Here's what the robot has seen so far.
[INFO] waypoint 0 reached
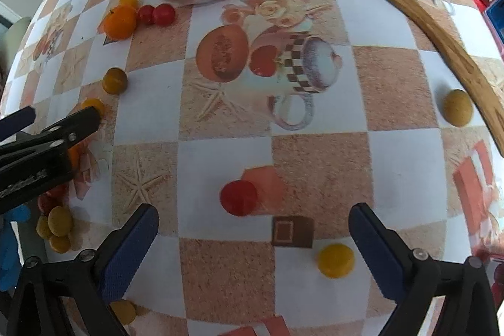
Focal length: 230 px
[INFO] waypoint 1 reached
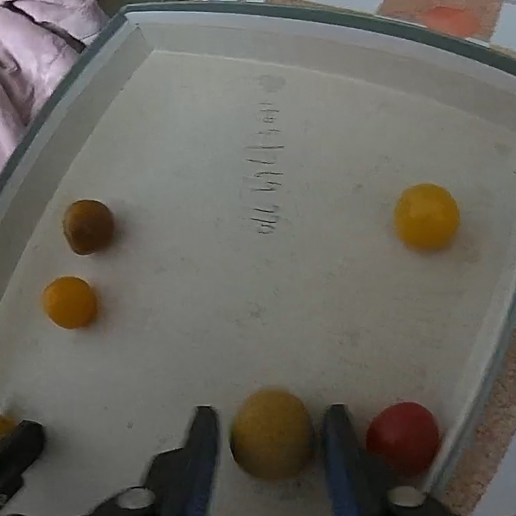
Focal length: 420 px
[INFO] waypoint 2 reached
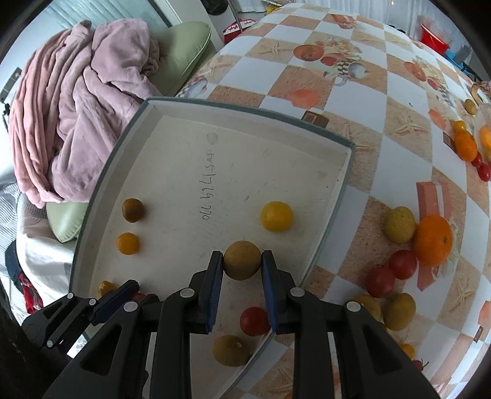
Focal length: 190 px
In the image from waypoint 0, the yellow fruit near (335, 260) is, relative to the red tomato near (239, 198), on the right.
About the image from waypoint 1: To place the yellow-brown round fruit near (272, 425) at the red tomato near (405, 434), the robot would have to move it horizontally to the right in the image.
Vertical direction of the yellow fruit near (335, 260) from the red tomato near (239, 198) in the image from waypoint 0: down
